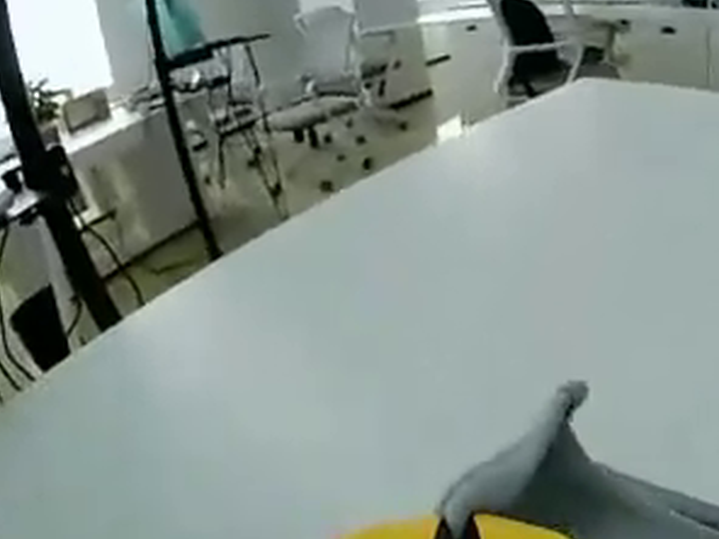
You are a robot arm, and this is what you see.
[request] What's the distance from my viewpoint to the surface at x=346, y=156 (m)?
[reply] ~3.15 m
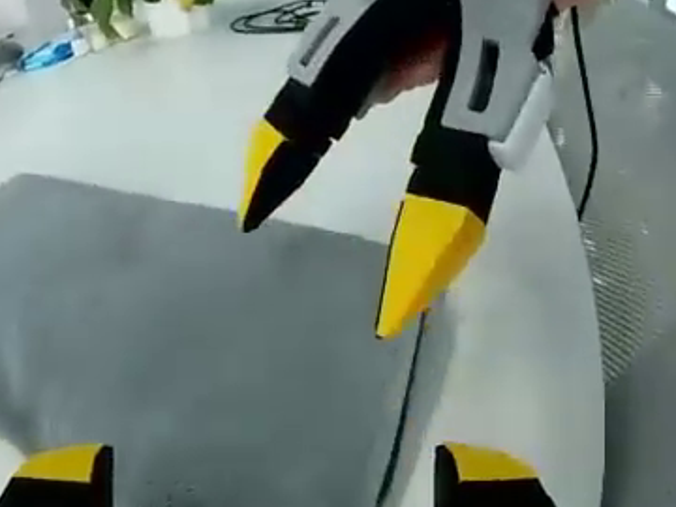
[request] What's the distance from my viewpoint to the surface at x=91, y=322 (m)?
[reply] ~0.19 m
